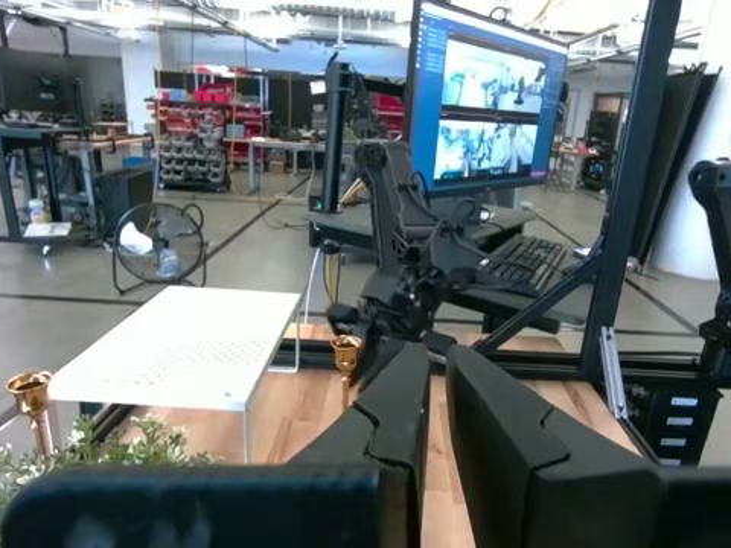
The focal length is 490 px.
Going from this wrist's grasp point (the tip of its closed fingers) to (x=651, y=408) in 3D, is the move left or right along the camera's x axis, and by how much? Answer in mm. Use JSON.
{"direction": "right", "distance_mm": 385}

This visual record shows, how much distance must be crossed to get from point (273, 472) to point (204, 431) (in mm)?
622

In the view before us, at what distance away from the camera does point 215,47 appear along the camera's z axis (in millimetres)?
4381

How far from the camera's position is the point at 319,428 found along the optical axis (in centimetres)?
62.6

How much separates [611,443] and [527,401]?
0.015 meters

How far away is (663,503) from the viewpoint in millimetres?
34

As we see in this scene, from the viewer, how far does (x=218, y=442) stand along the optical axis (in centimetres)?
58.6

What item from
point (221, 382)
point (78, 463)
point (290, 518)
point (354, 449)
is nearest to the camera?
point (290, 518)

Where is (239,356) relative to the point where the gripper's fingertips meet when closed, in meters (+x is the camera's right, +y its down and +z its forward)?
(-0.150, 0.069, 0.424)

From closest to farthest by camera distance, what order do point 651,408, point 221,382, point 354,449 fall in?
point 354,449 < point 221,382 < point 651,408

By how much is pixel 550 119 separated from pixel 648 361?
1.902ft

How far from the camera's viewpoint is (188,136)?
4311mm

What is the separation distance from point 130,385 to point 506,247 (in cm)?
78.3

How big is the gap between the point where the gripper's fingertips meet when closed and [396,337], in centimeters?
46.9

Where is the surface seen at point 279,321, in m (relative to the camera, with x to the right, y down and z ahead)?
(-0.104, 0.059, 0.609)

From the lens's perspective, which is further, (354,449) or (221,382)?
(221,382)

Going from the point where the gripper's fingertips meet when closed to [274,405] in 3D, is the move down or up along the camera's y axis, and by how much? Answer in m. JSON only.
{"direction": "down", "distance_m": 0.155}

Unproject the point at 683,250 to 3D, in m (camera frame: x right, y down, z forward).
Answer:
(2.152, -0.160, 3.198)

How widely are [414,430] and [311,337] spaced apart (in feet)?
2.442

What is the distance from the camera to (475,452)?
0.081 metres

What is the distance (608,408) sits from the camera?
636 mm

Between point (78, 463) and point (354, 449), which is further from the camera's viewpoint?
point (78, 463)

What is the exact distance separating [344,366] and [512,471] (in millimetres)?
541

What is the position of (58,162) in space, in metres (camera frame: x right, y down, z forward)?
(-2.197, -0.802, 3.646)

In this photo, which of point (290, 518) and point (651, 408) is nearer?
point (290, 518)

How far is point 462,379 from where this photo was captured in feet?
0.291

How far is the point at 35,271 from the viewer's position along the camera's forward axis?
325.2 centimetres
